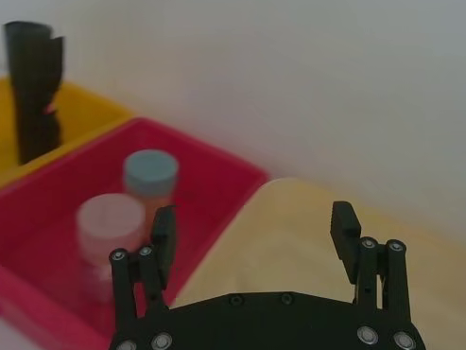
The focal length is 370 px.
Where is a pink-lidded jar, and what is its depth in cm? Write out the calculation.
Pixel: (111, 220)
Edges: (111, 194), (111, 300)
Apparent size = 300 - 194 = 106 px
True size ≈ 8.7 cm
Depth = focal length * true size / apparent size = 370 * 8.7 / 106 = 30.4 cm
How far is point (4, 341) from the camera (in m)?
0.274
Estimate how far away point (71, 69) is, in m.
0.568
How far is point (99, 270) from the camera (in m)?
0.285
